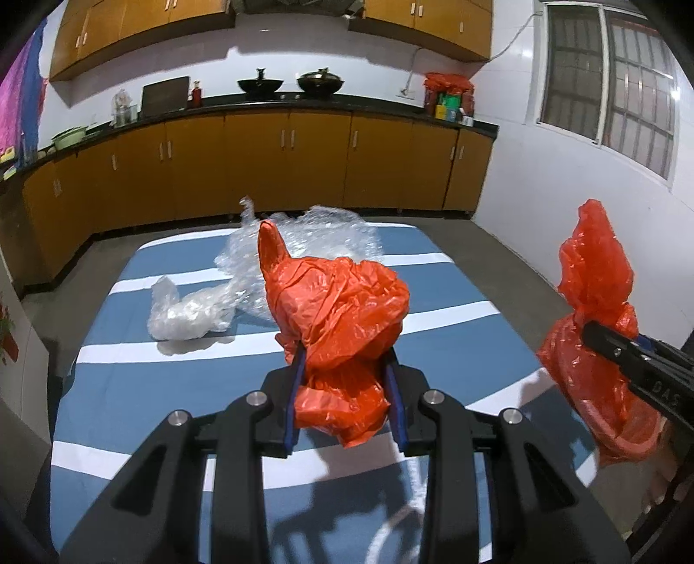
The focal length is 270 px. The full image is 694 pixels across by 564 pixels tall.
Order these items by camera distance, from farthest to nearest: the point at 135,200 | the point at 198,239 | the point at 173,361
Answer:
the point at 135,200 > the point at 198,239 > the point at 173,361

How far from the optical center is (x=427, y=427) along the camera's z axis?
6.6 centimetres

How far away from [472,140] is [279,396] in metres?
2.100

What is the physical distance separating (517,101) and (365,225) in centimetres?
196.5

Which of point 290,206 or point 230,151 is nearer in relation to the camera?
point 230,151

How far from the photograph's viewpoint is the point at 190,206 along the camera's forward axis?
1401 millimetres

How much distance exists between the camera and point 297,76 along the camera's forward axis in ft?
4.940

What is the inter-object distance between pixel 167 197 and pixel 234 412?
68.69 inches

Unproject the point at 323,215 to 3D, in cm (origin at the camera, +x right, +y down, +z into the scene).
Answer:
(-2.7, -8.4, 31.6)

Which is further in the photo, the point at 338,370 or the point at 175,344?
the point at 175,344

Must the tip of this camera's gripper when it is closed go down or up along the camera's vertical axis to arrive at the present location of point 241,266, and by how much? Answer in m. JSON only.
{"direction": "up", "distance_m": 0.055}

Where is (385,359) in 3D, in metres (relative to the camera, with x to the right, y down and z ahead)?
(0.016, 0.030, 0.102)

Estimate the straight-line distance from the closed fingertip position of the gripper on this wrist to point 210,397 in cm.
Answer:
14.9

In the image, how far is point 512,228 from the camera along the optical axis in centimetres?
164.5

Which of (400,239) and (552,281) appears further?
(552,281)

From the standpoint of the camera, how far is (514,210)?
159.9cm

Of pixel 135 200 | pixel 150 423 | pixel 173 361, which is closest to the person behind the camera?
pixel 150 423

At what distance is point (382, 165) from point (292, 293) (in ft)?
5.529

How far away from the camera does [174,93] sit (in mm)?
1260

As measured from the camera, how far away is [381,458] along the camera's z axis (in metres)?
0.172

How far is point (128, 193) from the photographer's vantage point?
1.195 metres

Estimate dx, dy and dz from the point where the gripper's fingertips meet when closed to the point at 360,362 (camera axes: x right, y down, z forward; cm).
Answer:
(0.6, -0.5, -3.1)

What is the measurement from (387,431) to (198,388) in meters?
0.168

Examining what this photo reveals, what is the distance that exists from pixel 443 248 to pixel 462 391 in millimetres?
1462

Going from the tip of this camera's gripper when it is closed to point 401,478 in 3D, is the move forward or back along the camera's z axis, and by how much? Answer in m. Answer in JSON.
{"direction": "forward", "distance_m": 0.027}

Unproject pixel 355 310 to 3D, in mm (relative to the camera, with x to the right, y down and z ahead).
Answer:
(4, 10, 103)

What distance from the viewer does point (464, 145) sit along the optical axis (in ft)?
5.281
